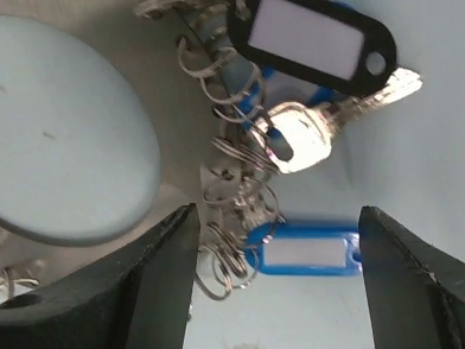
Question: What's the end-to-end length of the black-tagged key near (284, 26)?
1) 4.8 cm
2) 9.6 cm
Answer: 1) 4.8 cm

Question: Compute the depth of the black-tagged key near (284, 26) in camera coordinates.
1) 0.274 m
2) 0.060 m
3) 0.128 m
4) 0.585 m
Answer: 3) 0.128 m

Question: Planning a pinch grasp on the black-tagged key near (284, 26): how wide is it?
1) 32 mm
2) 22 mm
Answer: 2) 22 mm

